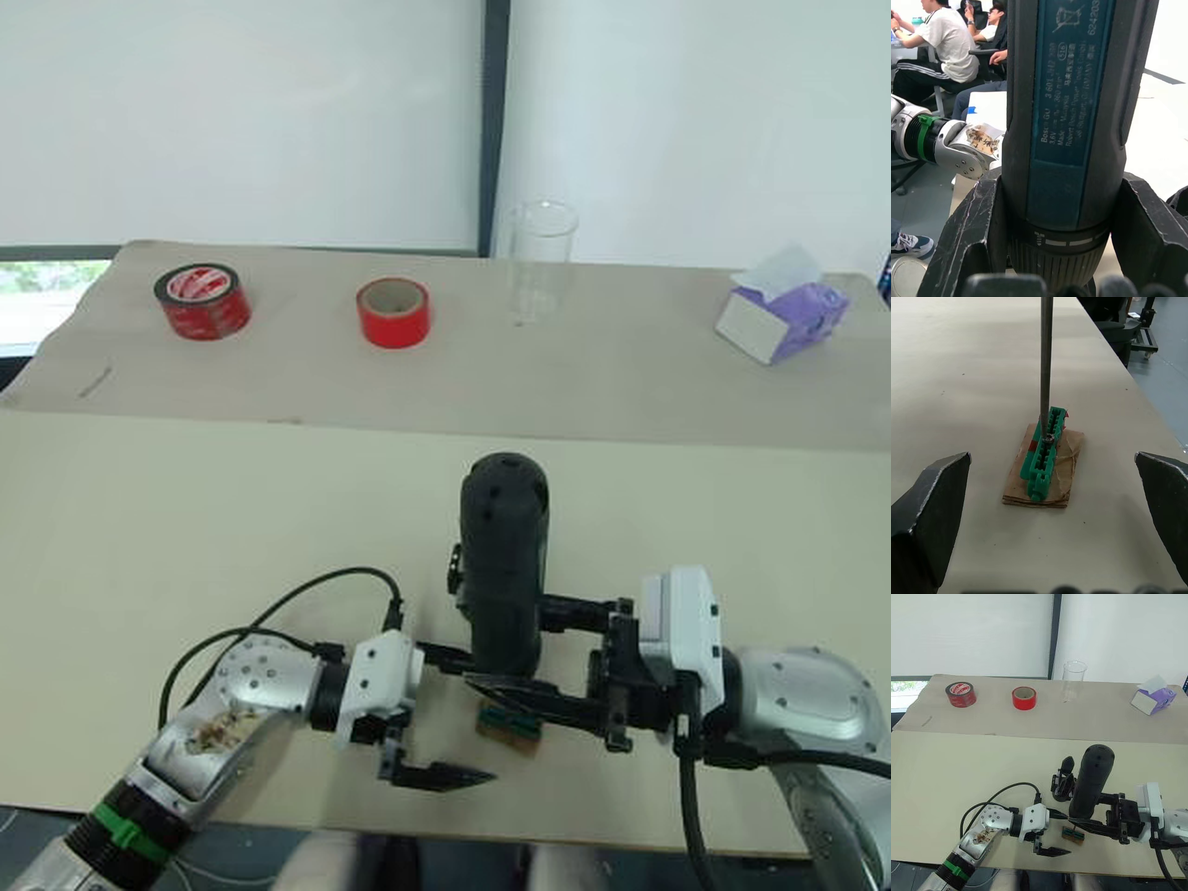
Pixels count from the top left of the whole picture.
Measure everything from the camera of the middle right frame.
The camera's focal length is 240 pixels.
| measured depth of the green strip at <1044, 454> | 0.10 meters |
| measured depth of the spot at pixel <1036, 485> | 0.09 meters |
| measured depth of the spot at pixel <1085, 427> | 0.14 meters |
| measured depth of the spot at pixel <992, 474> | 0.11 meters |
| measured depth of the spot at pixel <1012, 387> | 0.17 meters |
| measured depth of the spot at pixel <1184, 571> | 0.07 meters |
